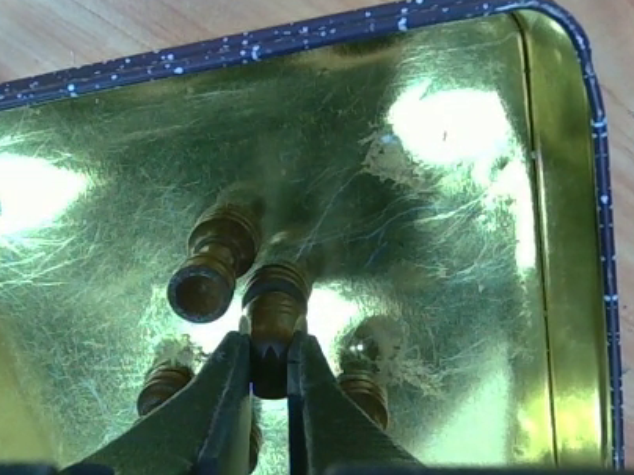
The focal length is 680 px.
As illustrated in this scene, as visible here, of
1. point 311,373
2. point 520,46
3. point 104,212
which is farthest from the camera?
point 104,212

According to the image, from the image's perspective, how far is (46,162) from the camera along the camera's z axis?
0.161m

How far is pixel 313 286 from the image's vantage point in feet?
0.562

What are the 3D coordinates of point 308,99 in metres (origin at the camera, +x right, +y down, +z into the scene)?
(-0.002, -0.031, 0.153)

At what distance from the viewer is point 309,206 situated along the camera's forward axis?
16.3 centimetres

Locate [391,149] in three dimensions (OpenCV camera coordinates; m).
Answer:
(0.017, -0.020, 0.157)

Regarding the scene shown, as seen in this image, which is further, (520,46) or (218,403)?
(520,46)

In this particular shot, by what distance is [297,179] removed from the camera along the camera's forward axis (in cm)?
16.1

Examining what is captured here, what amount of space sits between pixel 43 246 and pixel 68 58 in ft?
0.155

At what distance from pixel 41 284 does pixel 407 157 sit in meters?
0.099

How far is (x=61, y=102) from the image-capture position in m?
0.154

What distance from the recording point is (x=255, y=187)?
0.530 ft

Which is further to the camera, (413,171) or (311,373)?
(413,171)

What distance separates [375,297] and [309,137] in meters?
0.044

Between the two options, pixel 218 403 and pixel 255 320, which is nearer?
pixel 218 403

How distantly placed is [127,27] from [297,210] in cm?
5.7

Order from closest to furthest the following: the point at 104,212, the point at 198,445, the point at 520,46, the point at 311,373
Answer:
the point at 198,445, the point at 311,373, the point at 520,46, the point at 104,212

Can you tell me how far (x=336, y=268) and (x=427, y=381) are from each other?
41 millimetres

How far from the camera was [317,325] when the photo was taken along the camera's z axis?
0.175m

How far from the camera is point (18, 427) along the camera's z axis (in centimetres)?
19.2

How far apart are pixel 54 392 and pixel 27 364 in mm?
11

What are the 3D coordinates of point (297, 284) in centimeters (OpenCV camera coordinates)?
(-0.5, 1.2, 16.5)

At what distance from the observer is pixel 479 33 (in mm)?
144
